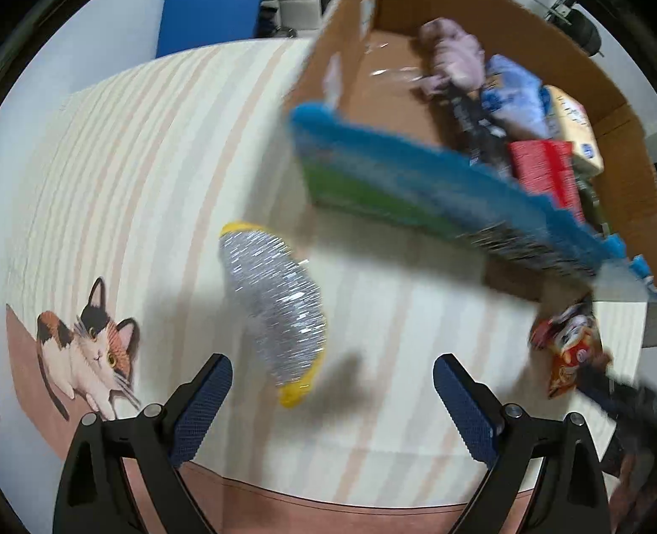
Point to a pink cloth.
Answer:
[454, 49]

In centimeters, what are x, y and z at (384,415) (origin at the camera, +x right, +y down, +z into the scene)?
(4.1, 10.9, 16.6)

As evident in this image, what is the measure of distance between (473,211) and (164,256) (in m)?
0.22

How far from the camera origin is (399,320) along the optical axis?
17.4 centimetres

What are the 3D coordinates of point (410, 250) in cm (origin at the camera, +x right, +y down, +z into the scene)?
(5.9, -1.2, 18.0)

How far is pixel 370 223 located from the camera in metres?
0.18

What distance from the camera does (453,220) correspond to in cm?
13.5

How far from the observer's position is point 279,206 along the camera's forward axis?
186mm

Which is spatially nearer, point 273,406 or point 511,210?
point 511,210

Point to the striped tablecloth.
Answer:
(118,172)

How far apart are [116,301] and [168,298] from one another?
0.07 meters

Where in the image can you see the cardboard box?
[617, 100]

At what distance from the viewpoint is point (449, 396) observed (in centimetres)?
8.5

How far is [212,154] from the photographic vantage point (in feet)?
0.63

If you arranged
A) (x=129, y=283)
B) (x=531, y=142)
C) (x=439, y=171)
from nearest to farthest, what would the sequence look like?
(x=439, y=171) < (x=531, y=142) < (x=129, y=283)

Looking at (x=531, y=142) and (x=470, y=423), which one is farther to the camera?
(x=531, y=142)

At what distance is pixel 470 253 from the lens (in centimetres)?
17.8

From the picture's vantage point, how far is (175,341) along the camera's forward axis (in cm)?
17.7

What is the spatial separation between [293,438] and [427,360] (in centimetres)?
11.9

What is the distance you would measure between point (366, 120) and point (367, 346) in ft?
0.57

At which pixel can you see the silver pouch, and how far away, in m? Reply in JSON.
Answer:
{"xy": [275, 316], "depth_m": 0.146}
